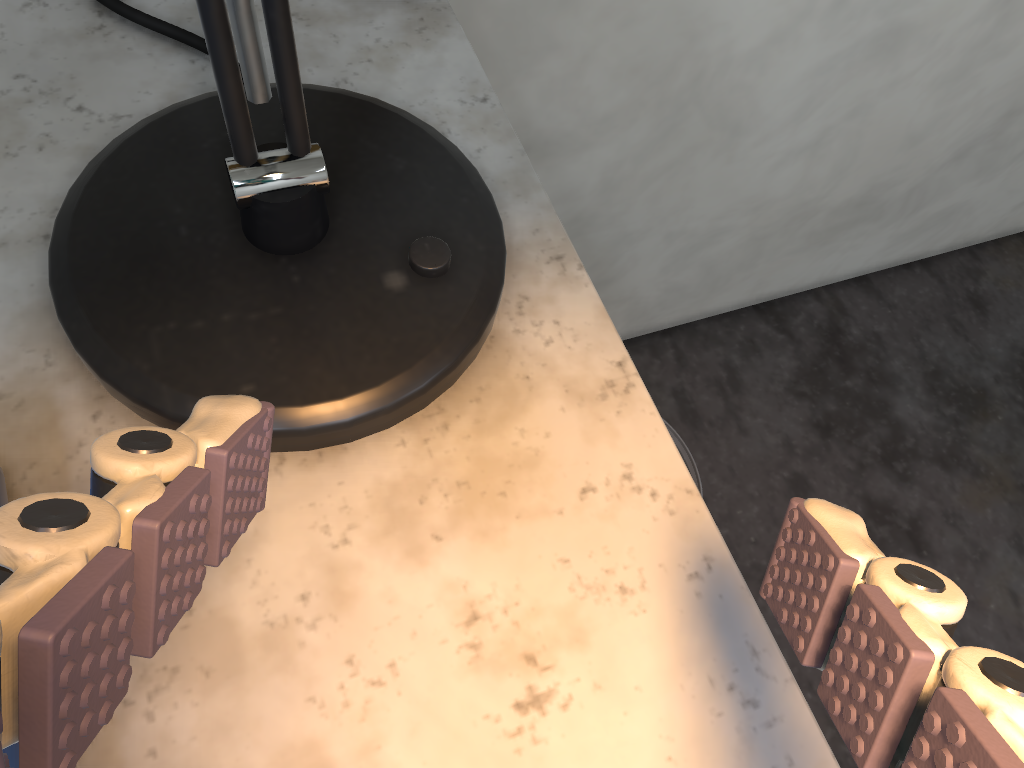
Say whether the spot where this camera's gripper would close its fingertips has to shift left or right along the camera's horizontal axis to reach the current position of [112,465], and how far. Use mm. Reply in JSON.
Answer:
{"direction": "left", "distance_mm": 61}

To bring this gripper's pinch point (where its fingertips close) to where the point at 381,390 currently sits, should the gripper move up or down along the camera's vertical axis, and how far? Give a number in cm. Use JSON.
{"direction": "up", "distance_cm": 2.3}

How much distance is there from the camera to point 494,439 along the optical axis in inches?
11.36

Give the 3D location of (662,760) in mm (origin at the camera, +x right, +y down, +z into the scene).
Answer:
(46, 116, 243)

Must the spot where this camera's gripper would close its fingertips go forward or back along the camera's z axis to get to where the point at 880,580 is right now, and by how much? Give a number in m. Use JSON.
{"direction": "back", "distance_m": 0.021}

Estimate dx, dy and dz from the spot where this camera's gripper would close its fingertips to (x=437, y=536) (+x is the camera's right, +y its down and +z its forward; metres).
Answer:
(-0.028, 0.027, 0.120)

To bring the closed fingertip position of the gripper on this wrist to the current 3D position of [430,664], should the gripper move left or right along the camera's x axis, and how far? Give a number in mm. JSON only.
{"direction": "left", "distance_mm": 28}

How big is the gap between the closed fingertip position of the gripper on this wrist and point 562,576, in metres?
0.13

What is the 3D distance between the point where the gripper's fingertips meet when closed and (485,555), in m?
0.12

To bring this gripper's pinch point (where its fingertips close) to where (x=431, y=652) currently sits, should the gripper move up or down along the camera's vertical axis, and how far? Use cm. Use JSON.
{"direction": "down", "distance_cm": 6.0}

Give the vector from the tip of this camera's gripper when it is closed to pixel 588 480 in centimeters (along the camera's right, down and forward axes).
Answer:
(2.5, 1.0, 13.8)

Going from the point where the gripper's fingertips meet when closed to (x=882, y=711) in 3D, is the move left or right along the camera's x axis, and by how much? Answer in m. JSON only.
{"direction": "right", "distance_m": 0.051}

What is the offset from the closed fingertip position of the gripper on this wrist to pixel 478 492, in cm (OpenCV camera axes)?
(-1.5, 1.3, 13.0)

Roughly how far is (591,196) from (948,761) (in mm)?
878

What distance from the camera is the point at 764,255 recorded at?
1239 millimetres

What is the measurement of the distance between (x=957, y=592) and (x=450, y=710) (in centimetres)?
16.1

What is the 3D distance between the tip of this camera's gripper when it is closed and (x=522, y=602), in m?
0.12

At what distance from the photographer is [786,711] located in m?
0.26

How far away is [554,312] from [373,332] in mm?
78

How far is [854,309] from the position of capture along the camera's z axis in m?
1.42
